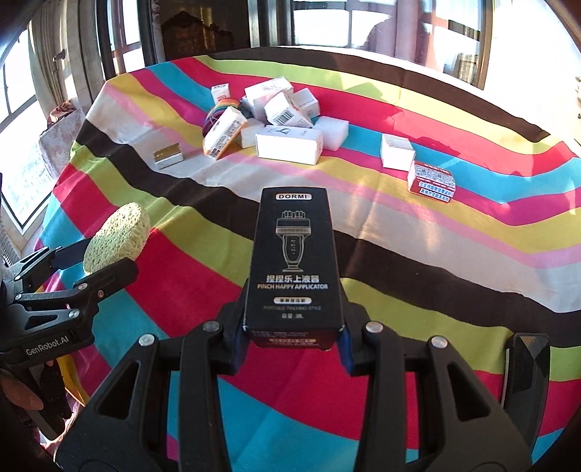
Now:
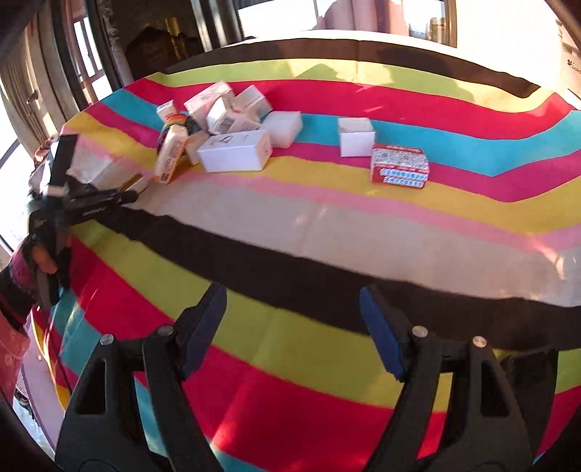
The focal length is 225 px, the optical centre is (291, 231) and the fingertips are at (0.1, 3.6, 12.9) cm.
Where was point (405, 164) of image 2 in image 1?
[438, 180]
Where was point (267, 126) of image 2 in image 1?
[321, 128]
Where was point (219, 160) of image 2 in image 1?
[276, 148]
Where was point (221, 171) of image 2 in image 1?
[274, 159]
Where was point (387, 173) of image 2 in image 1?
[423, 186]
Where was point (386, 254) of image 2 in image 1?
[425, 247]
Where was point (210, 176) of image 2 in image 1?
[262, 160]
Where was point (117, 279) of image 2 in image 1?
[159, 239]
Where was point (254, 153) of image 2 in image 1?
[312, 148]
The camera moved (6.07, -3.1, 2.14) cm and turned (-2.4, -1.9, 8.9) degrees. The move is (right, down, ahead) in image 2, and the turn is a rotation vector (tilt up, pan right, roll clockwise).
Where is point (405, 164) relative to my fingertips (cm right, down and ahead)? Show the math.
In image 1: (438, 180)
Lens distortion: too large to triangulate
Estimated depth ≈ 18.8 cm
Right of the camera ≈ 10.9 cm
Down from the camera ≈ -6.4 cm
From the fingertips = (right, down, depth) − fingertips = (10.9, -6.4, 18.8) − (0.1, 3.6, 12.9) = (10.8, -10.0, 5.9) cm
Would closing now pinch that exact spot? no
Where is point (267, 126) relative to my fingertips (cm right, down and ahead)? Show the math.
In image 1: (321, 128)
Lens distortion: small
Without the rotation = (321, 128) rotated by (2.4, 1.9, -8.9) degrees = (312, 112)
Parallax in x = 312 − 267 = 45 px
Pixels from centre = 312 − 291 = 21 px
Depth = (focal length × move right − pixels from centre × move ahead) / parallax = (225 × 6.07 − 21 × 2.14) / 45 = (1365.75 − 44.94) / 45 = 1320.81 / 45 = 29.4 cm
Right of the camera ≈ -3.5 cm
Down from the camera ≈ -14.9 cm
From the fingertips = (right, down, depth) − fingertips = (-3.5, -14.9, 29.4) − (0.1, 3.6, 12.9) = (-3.6, -18.5, 16.5) cm
Would closing now pinch that exact spot? no
